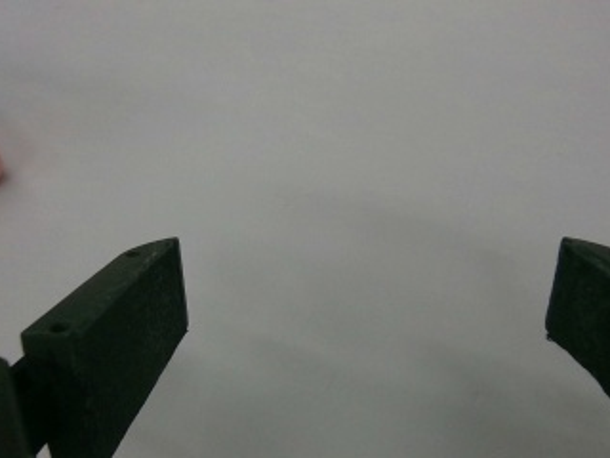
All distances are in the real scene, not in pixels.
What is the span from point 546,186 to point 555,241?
0.029 metres

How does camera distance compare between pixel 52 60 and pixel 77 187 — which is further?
pixel 52 60

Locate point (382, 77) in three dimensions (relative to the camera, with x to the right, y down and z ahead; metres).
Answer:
(0.040, -0.079, 0.213)

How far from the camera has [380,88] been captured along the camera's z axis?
20.6 cm

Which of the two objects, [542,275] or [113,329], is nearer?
[113,329]

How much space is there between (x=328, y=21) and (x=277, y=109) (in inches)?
3.93

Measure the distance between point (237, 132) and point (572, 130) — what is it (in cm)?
15.2

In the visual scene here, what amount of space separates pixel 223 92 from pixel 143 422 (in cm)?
15.1

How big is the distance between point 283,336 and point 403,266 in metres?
0.045

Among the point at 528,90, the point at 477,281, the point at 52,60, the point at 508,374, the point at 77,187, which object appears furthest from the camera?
the point at 52,60

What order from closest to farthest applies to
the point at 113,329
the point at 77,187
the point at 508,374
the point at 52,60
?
the point at 113,329 → the point at 508,374 → the point at 77,187 → the point at 52,60

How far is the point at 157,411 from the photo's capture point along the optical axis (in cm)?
10.7

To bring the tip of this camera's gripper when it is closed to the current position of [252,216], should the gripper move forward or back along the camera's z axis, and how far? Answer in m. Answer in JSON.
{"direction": "forward", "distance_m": 0.039}

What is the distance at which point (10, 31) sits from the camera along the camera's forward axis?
9.81 inches

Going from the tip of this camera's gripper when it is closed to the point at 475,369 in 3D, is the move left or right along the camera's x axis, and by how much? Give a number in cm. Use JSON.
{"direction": "right", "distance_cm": 3.1}

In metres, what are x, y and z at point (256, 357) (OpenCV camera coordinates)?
(-0.013, 0.036, 0.116)

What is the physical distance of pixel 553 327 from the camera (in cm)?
8.9

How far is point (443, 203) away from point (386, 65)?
4.10 inches

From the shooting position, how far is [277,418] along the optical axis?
10.5 cm

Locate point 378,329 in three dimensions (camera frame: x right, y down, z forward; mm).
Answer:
(22, 29, 120)

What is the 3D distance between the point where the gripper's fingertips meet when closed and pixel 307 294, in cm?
2.7

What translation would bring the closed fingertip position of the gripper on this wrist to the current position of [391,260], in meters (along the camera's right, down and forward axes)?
(0.013, 0.004, 0.025)

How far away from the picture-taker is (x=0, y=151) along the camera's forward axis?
17.7 cm

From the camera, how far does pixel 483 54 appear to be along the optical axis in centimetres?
23.0

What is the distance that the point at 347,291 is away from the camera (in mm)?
129

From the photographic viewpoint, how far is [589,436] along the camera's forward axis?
0.324 ft

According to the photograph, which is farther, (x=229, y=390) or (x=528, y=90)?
(x=528, y=90)
